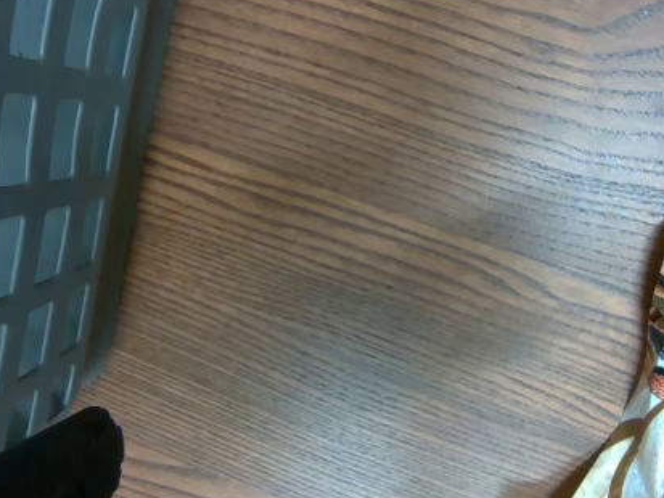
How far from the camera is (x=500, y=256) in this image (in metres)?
0.23

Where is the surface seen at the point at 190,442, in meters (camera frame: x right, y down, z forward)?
(-0.073, 0.101, 0.282)

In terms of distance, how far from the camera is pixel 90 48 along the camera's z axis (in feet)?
0.61

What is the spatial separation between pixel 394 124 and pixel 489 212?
5.7cm

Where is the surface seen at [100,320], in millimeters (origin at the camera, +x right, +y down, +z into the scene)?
(-108, 34, 261)

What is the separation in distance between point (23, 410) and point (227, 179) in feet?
0.40

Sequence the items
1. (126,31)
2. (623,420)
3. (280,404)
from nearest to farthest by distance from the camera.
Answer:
(126,31)
(623,420)
(280,404)

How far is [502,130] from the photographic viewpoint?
21.7 centimetres

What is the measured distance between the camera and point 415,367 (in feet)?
0.80

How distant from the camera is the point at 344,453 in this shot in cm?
26.1

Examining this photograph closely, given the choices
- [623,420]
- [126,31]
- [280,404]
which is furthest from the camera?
[280,404]

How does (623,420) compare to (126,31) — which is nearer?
(126,31)

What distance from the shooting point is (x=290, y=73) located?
235 mm

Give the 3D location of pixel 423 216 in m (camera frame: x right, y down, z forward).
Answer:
(0.041, -0.015, 0.231)

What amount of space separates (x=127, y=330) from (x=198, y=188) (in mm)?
84

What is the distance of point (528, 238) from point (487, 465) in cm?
11.3

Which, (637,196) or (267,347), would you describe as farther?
(267,347)

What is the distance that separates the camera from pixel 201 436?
0.917 feet

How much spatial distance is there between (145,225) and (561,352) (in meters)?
0.21

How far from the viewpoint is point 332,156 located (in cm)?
23.7

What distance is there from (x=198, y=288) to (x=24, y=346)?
79mm

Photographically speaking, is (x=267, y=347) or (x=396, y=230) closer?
(x=396, y=230)

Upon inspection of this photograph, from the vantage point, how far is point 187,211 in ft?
0.85
